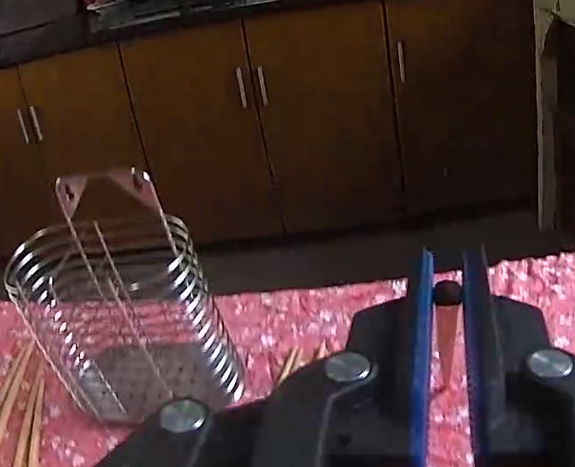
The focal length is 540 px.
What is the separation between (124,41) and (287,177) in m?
0.610

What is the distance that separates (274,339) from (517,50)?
3.922 ft

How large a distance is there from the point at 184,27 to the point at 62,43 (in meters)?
0.419

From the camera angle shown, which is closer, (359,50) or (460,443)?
(460,443)

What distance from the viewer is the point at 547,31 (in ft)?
3.633

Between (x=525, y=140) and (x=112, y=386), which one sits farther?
(x=525, y=140)

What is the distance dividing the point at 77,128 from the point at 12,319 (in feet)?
3.735

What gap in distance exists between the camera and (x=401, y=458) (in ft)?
0.232

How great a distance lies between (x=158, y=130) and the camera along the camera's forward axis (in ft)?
4.951

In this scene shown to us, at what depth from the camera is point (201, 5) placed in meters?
1.368

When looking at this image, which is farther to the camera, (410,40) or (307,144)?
(307,144)

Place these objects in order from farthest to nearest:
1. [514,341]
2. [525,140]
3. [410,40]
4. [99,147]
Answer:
[99,147] → [525,140] → [410,40] → [514,341]

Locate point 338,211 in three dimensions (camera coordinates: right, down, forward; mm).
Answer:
(153, -67, 1601)

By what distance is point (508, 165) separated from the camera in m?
1.469

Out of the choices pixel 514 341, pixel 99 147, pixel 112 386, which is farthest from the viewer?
pixel 99 147

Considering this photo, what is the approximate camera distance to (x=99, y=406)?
1.268 feet

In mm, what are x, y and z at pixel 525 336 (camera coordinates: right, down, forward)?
(40, 19, 87)

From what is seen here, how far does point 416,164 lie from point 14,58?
1278mm

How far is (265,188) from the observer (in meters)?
1.580

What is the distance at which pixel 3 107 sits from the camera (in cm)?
152.5

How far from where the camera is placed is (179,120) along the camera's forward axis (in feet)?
4.876

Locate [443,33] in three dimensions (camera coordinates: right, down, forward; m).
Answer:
(0.395, -0.518, 1.277)

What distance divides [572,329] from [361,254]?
3.938 feet
